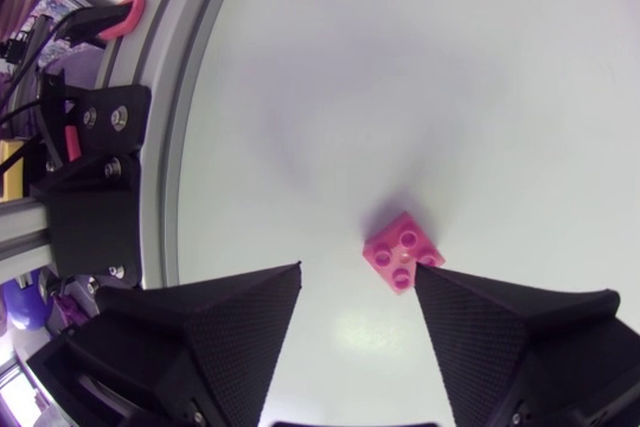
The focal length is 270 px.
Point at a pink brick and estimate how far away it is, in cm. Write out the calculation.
Position in the image: (403, 252)
Endpoints: (378, 272), (426, 235)
Apparent size = sqrt((426 - 378)^2 + (272 - 235)^2) = 61 px
Actual size: about 3.3 cm
Depth = focal length * actual size / apparent size = 270 * 3.3 / 61 = 14.6 cm
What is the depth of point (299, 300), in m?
0.16
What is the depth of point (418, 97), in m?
0.14
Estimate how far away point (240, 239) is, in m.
0.16
